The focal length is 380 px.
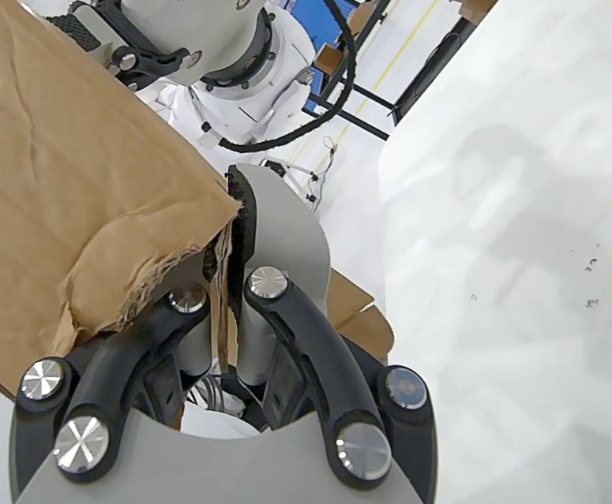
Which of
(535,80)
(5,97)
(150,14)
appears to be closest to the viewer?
(5,97)

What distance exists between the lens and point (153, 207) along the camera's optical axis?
8.7 cm

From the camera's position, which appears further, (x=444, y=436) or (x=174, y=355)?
(x=444, y=436)

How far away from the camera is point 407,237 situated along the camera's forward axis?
388 millimetres

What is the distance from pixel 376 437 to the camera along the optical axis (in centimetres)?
6.7

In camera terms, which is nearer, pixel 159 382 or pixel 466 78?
pixel 159 382

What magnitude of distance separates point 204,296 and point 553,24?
36.8 centimetres

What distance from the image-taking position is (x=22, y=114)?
0.253 ft

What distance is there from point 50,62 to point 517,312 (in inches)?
10.00

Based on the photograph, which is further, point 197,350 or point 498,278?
point 498,278

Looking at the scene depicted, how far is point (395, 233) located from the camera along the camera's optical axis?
0.416 metres

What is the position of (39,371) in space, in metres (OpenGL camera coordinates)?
(-0.051, -0.024, -0.070)

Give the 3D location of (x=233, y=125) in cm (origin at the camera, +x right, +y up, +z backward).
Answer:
(-5.9, 9.9, -28.5)

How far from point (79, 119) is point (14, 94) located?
0.017 metres

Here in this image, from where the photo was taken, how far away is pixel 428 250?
13.70 inches

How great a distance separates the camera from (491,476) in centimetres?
21.1

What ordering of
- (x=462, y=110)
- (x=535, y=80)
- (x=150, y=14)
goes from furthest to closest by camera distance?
(x=462, y=110)
(x=535, y=80)
(x=150, y=14)

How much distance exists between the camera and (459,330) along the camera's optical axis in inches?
10.83

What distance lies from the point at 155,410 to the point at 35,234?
0.163 feet

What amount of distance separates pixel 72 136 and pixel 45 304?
0.042 meters

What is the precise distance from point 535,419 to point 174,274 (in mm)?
192

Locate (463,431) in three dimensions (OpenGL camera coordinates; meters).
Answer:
(0.085, -0.099, -0.239)

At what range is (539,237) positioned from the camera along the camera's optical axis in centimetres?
24.3
